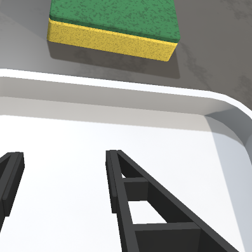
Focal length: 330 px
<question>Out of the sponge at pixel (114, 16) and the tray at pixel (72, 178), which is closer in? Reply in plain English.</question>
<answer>Between the sponge at pixel (114, 16) and the tray at pixel (72, 178), the one more in the foreground is the tray.</answer>
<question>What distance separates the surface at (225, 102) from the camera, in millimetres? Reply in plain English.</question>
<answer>The distance from the camera to the surface at (225, 102) is 270 millimetres.</answer>
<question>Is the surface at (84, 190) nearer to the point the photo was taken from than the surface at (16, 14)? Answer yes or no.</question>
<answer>Yes.</answer>
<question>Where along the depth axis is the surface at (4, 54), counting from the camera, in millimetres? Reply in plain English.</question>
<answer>The surface at (4, 54) has a depth from the camera of 266 millimetres.</answer>
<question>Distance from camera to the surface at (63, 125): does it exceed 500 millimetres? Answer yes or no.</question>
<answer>No.</answer>
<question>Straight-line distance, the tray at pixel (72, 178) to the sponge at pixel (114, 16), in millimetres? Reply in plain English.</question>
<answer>distance from the tray at pixel (72, 178) to the sponge at pixel (114, 16) is roughly 146 millimetres</answer>
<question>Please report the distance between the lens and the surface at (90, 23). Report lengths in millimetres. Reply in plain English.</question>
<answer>The range from the camera to the surface at (90, 23) is 272 millimetres.</answer>
